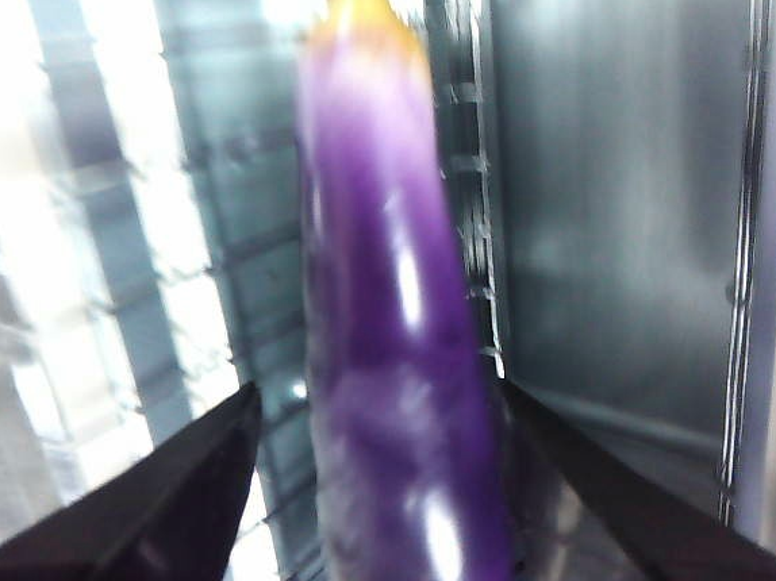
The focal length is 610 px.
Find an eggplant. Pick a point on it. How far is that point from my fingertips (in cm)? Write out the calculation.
Where the fingertips would meet: at (379, 400), depth ≈ 12.3 cm
Eggplant: at (413, 510), depth ≈ 11.5 cm
Ahead = object depth − fingertip depth = 11.5 − 12.3 = -0.8 cm
Right of the fingertips ≈ 0.6 cm
Down from the fingertips ≈ 1.8 cm
Straight-line distance = √(ahead² + right² + down²) = √((-0.8)² + 0.6² + 1.8²) = 2.1 cm
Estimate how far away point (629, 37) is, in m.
0.229
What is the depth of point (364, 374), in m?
0.116
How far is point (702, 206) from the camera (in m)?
0.232
